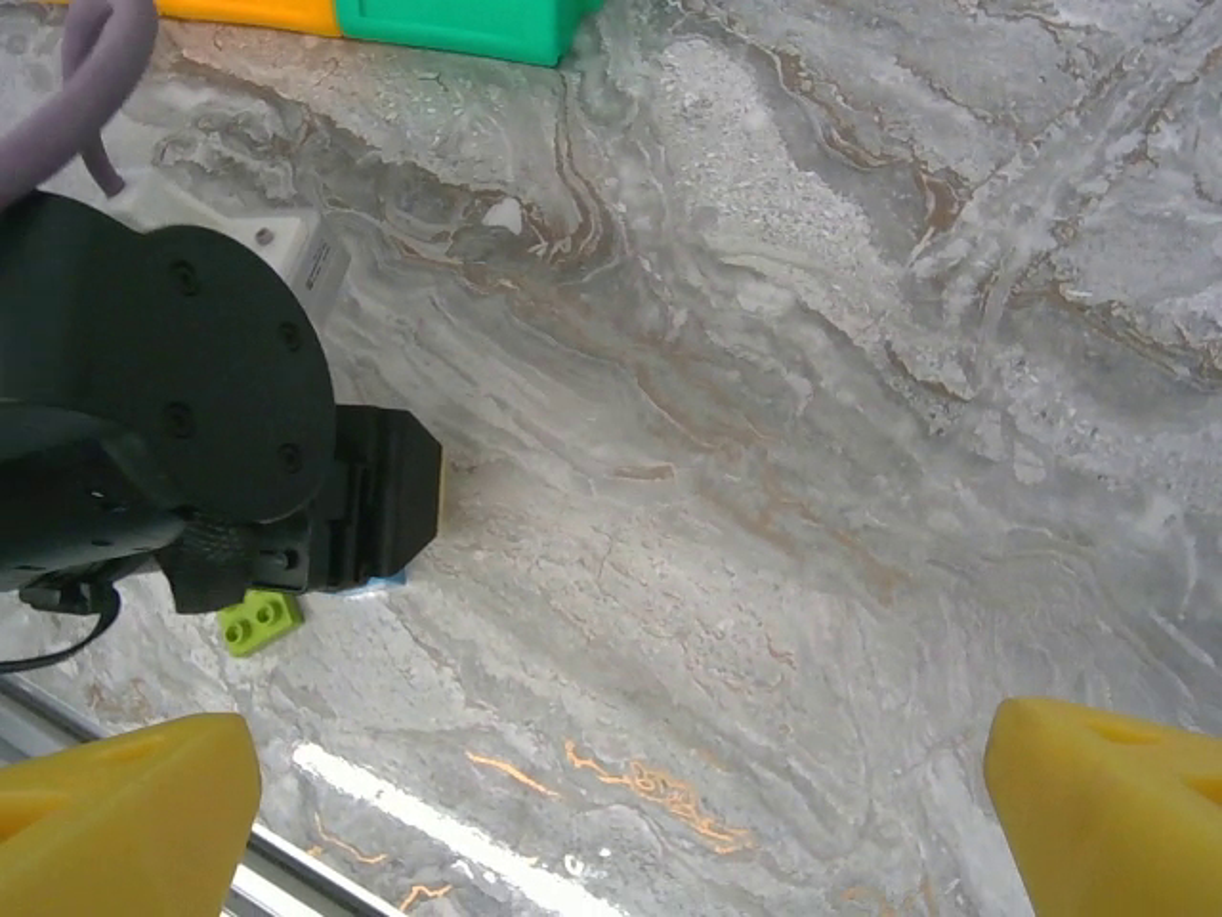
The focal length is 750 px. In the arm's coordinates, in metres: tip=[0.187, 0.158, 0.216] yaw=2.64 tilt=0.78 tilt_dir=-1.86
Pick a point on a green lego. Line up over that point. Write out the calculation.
Green lego: pixel (258, 621)
Going straight down, the gripper lands at: (731, 715)
Gap right in the image ~ -0.198 m
Gap up in the image ~ 0.042 m
Image right, in the arm's axes = (cos(yaw), sin(yaw)) = (cos(2.64), sin(2.64)) = (-0.877, 0.481)
Image up, in the arm's axes = (-sin(yaw), cos(yaw)) = (-0.481, -0.877)
Move = gap right * image right + gap up * image up = -0.198 * (-0.877, 0.481) + 0.042 * (-0.481, -0.877) = (0.153, -0.132) m
New position = tip + move = (0.187, 0.158) + (0.153, -0.132) = (0.340, 0.026) m
Distance to move = sqrt(0.153**2 + (-0.132)**2) = 0.202 m
Lined up to begin with (within 0.02 m)? 0.202 >= 0.02, so no
